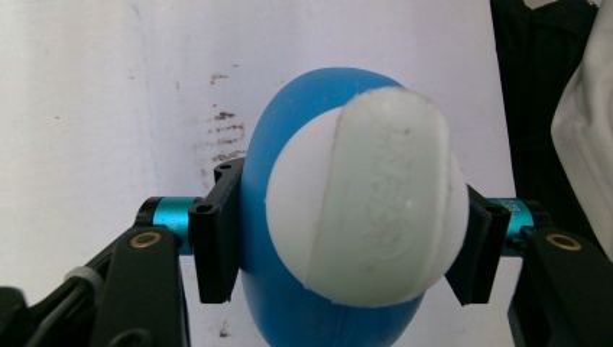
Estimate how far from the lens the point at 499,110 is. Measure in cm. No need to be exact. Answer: 27 cm.
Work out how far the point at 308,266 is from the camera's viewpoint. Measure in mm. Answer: 62 mm.
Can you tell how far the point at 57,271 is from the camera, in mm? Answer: 257 mm.
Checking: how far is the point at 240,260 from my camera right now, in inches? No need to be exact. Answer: 4 in.
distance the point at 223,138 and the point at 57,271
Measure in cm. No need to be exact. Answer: 18 cm.
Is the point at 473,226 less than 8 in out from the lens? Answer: Yep.
